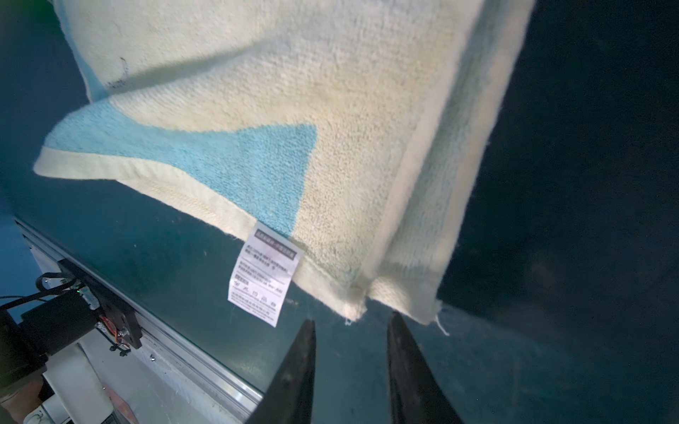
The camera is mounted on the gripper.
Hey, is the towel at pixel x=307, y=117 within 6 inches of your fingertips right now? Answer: Yes
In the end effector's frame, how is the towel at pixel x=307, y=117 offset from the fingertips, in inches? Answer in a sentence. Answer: In the end effector's own frame, reaching the towel at pixel x=307, y=117 takes a move of 0.4 inches to the left, 2.9 inches up and 1.2 inches forward.
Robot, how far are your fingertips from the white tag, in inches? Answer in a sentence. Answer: The straight-line distance between the gripper tips and the white tag is 1.9 inches.
